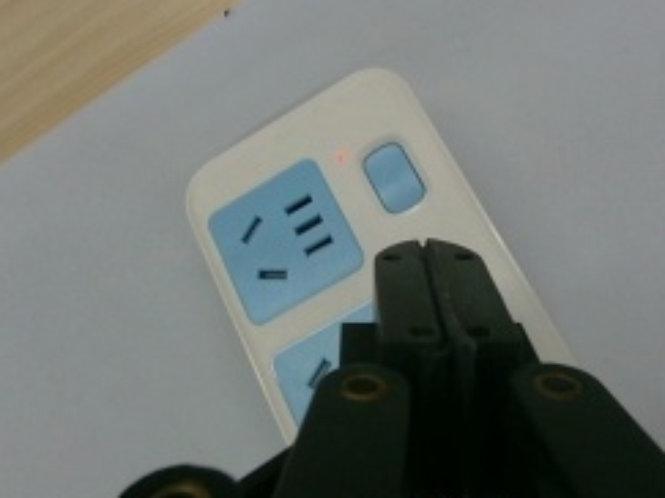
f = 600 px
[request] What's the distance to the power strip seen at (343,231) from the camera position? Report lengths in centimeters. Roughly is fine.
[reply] 15 cm
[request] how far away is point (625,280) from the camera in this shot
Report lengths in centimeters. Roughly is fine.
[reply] 16 cm
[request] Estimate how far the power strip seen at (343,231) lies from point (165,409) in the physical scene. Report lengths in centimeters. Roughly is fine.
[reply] 9 cm
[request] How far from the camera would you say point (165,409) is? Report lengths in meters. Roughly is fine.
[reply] 0.19 m
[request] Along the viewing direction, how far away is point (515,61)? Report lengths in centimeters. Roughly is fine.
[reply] 18 cm
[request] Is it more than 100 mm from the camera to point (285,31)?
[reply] Yes
